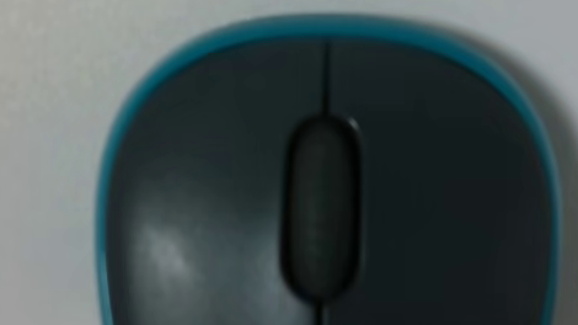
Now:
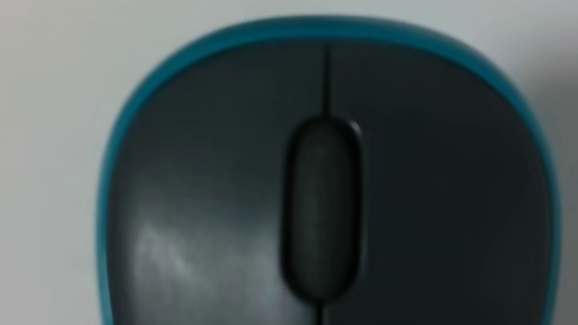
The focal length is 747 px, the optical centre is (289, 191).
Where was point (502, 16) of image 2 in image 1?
[434, 1]
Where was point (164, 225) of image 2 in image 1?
moved
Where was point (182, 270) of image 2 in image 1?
moved
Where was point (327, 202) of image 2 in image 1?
moved
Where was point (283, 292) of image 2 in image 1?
moved
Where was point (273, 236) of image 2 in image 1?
moved
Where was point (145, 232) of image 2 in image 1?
moved
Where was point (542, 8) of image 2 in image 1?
out of view
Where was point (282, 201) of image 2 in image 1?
moved
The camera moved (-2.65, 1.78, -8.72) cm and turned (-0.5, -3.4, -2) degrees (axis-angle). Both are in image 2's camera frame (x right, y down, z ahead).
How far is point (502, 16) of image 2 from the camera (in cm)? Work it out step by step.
Same point in image 1: (434, 1)
Lens distortion: small
Corrected for the turn = (434, 1) rotated by (0.5, 3.4, 2) degrees = (488, -3)
Parallax in y = -3 - 16 = -19 px
Pixels from centre = -3 - 191 = -194 px
Depth = (focal length * move down - pixels from centre * move ahead) / parallax = (747 * 1.78 - (-194) * (-8.72)) / (-19) = (1329.66 - 1691.68) / (-19) = -362.02 / (-19) = 19.1 cm
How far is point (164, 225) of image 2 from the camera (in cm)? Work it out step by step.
Same point in image 1: it moved, so can't triangulate
Depth by eye ~ 8.8 cm
